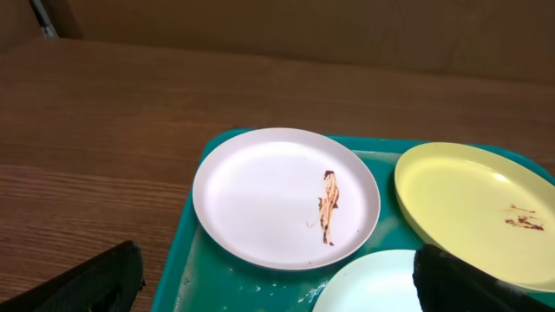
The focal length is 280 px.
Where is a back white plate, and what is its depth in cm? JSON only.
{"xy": [258, 185], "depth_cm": 30.4}
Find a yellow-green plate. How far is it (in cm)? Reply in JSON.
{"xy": [477, 202], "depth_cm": 30.7}
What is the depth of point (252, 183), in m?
0.304
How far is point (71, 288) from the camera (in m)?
0.064
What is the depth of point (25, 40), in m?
0.576
